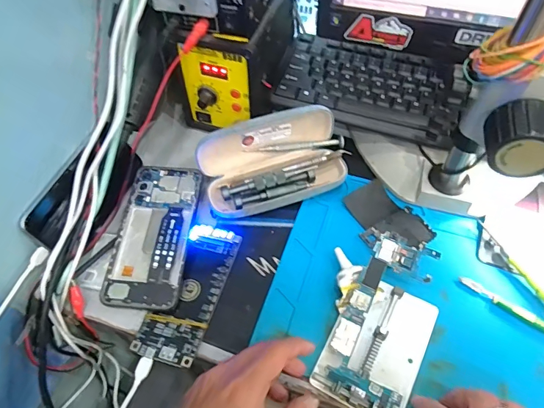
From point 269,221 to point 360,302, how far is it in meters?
0.13

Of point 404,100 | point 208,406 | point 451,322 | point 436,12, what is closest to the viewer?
point 208,406

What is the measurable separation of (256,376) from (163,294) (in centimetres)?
14.3

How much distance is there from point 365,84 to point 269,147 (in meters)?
0.14

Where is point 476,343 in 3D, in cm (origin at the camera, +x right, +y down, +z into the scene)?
(18.8, 12.9, 37.6)

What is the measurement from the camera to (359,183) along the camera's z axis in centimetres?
46.5

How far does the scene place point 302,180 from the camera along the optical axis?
0.47m

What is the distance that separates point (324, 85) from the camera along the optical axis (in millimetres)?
493

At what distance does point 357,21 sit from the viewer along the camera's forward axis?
1.501 ft

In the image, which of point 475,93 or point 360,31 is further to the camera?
point 360,31

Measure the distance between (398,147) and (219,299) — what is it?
27.0cm

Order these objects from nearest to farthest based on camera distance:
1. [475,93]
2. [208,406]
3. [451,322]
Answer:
[208,406], [475,93], [451,322]

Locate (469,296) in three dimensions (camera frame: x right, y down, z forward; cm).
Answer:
(19.2, 9.0, 39.8)

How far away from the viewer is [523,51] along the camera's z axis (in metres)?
0.30

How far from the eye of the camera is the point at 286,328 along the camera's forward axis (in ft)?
1.27

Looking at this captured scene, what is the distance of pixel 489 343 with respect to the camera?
37.5 centimetres

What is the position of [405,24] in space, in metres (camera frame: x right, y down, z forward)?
(0.145, -0.195, 0.444)

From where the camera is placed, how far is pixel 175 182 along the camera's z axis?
456 mm

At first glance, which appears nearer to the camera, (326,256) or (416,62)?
(326,256)

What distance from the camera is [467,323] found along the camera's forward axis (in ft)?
1.26

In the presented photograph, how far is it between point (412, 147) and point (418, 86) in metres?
0.08

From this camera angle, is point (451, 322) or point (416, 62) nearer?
point (451, 322)

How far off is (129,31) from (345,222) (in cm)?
27.8
